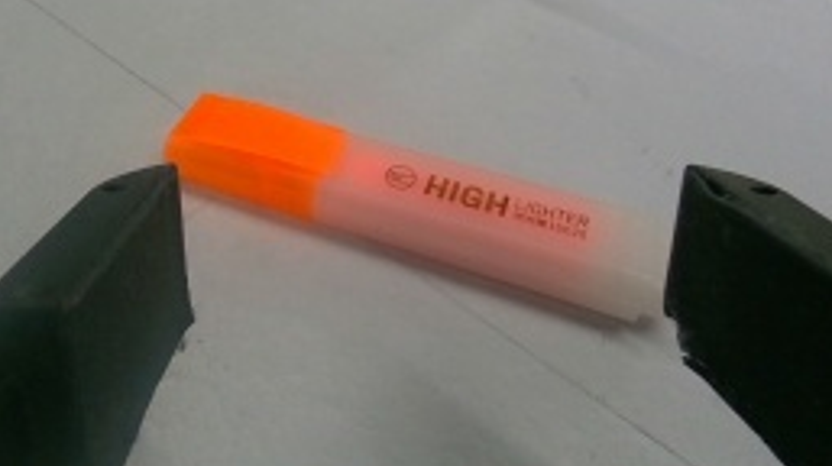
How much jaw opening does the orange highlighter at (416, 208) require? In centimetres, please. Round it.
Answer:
About 2 cm, judging by the image.
